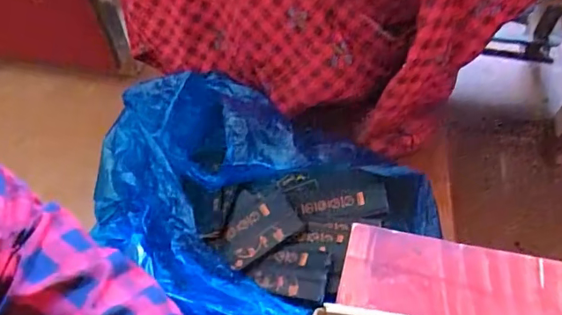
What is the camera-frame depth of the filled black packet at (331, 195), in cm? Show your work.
Opposite edges: (287, 197), (386, 192)
Physical span across the view: about 11.3 cm
Span in the image = sqrt((386 - 287)^2 + (197 - 192)^2) = 99 px
Focal length: about 490 px
Depth = focal length * physical span / span in the image = 490 * 11.3 / 99 = 55.9 cm
